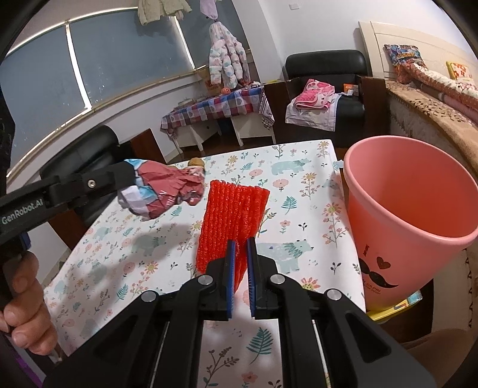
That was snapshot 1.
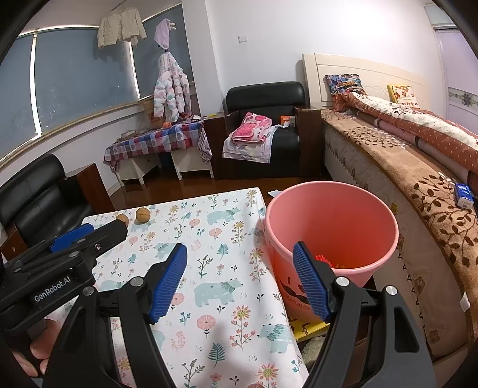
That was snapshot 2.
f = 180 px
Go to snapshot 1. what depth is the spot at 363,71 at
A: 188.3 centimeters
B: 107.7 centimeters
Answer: B
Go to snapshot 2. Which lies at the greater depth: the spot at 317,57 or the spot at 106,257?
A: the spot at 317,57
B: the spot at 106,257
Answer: A
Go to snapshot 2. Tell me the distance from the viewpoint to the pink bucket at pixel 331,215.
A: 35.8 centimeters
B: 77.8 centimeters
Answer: A
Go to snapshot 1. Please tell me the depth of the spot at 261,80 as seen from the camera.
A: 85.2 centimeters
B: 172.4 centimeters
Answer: B
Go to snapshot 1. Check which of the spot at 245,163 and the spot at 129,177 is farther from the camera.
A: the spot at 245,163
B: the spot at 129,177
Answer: A
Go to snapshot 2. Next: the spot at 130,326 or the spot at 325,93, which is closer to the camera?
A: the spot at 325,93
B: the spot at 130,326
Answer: B
